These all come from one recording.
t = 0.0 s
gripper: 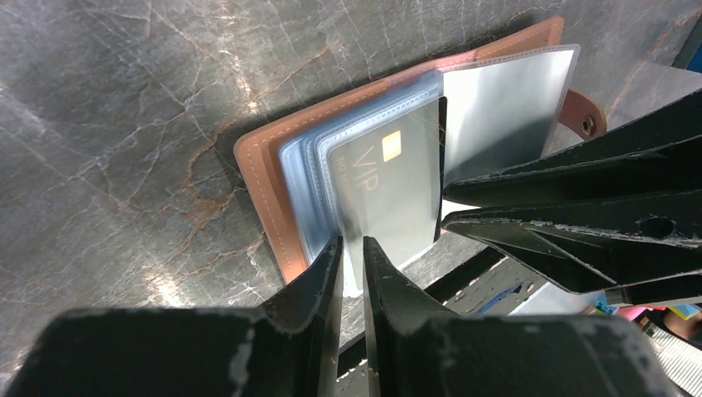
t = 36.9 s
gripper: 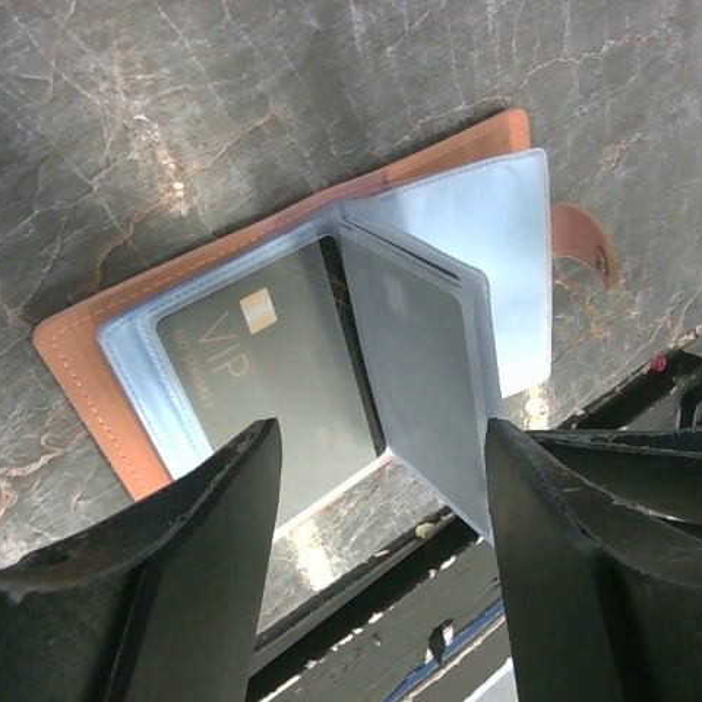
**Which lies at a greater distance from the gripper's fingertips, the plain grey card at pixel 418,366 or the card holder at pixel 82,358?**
The card holder

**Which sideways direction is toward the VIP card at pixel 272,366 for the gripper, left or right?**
Left

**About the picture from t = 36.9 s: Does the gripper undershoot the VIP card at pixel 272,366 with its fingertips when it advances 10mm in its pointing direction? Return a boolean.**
True

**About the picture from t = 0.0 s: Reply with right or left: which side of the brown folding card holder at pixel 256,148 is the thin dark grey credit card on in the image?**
Right

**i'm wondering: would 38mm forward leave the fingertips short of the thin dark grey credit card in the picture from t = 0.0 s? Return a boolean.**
False

